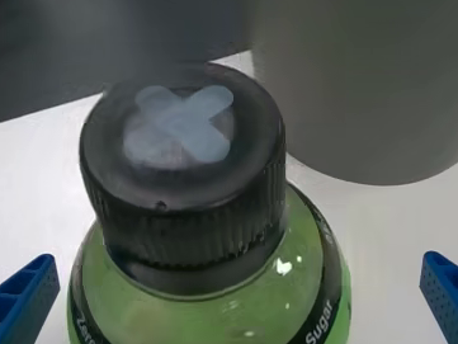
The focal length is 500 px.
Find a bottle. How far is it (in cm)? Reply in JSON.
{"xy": [207, 307], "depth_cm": 8.3}
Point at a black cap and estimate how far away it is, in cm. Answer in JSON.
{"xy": [178, 180], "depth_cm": 6.6}
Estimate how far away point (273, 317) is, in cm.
8.7
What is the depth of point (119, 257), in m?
0.08
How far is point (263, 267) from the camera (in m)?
0.08
